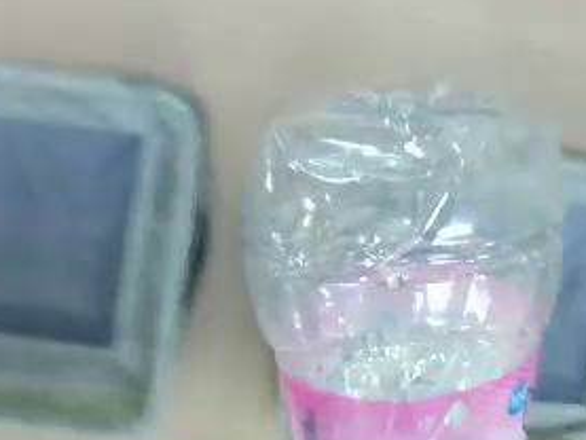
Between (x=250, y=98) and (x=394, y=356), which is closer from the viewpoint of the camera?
(x=394, y=356)

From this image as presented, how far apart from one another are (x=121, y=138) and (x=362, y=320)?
43.8 centimetres

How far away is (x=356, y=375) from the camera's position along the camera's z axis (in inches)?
3.54

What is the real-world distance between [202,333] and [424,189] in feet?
1.512

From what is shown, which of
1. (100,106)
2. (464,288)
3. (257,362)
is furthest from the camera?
(257,362)

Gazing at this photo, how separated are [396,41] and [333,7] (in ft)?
0.159

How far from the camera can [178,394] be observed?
0.545 m

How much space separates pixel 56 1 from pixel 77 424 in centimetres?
27.9

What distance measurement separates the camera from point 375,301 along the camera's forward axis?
0.288 ft

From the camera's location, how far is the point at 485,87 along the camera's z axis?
1.686ft

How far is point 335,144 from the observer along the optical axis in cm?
9.6

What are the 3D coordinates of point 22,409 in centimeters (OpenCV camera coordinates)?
(-18.2, 12.3, 47.9)

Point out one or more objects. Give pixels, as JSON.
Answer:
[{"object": "pink label band", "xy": [403, 415]}, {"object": "clear plastic bottle", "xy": [403, 284]}]

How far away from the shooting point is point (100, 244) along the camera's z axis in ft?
1.695

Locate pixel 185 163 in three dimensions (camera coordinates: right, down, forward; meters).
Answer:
(-0.062, -0.033, 0.440)

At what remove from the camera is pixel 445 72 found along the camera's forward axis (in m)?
0.511

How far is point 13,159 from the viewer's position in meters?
0.503

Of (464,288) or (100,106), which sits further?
(100,106)
